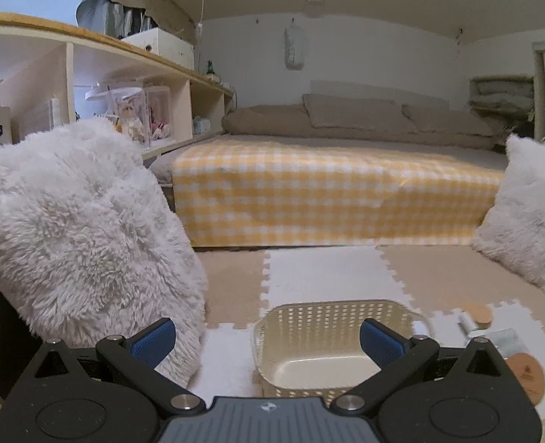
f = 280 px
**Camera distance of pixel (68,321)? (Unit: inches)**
Maybe 7.2 in.

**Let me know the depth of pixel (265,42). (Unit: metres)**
Somewhere near 1.764 m.

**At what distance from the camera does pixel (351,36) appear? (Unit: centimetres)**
The depth is 172.6 cm.

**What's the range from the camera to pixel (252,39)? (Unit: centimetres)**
Estimated at 175.6 cm.

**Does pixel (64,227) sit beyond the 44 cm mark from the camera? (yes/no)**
no

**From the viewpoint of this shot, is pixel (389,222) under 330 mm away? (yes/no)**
no

